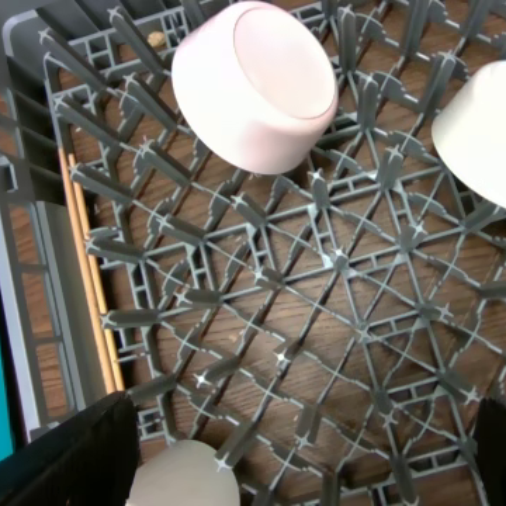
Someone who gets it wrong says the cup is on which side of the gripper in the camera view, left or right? right
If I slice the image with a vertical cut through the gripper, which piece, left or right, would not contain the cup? right
